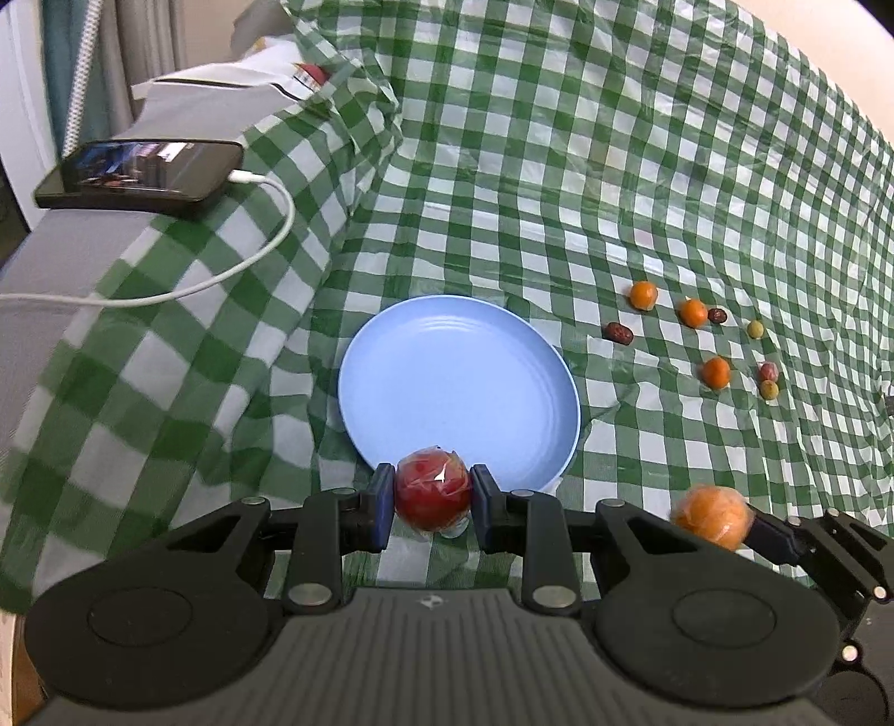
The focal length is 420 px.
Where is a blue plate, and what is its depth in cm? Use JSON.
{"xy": [448, 371], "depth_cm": 35.8}
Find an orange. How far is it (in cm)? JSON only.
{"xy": [643, 293], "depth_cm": 44.4}
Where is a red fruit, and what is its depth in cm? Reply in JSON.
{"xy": [433, 485], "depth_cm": 13.0}
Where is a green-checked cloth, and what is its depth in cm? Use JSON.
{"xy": [529, 157], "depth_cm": 51.7}
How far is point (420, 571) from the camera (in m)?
0.256
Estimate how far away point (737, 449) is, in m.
0.364
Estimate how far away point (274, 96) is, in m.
0.308
